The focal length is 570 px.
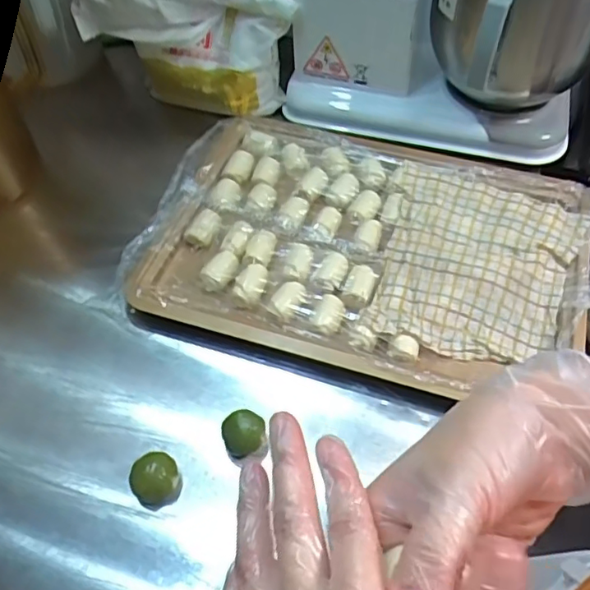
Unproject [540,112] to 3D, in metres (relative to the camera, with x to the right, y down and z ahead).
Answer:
(0.329, -0.244, 0.743)

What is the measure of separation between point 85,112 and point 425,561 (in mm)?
1026

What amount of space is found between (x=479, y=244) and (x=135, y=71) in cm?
78.7

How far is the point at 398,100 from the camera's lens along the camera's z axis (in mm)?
800

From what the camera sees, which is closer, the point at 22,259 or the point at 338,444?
the point at 338,444

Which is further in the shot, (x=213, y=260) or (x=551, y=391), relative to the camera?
(x=213, y=260)

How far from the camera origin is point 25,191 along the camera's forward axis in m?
0.798

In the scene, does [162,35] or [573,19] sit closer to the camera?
[573,19]

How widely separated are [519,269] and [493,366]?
117 millimetres

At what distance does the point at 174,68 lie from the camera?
2.755 feet

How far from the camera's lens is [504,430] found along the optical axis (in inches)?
8.44

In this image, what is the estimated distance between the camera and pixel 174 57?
0.830m

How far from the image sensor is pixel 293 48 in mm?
823

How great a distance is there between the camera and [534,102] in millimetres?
726

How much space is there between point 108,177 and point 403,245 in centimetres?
72.4

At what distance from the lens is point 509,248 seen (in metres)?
0.640

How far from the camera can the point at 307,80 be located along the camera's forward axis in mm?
833

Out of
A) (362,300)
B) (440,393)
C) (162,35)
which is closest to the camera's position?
(440,393)

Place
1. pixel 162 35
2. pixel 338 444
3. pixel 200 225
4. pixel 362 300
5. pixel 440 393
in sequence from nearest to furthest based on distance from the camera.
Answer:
pixel 338 444 → pixel 440 393 → pixel 362 300 → pixel 200 225 → pixel 162 35

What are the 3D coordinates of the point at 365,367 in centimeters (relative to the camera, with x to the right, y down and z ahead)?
(6.9, 7.1, 55.7)

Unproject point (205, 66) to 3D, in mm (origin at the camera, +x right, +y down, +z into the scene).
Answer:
(-128, -326, 811)

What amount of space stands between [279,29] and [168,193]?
280 mm

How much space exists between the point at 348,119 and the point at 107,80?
17.12 inches
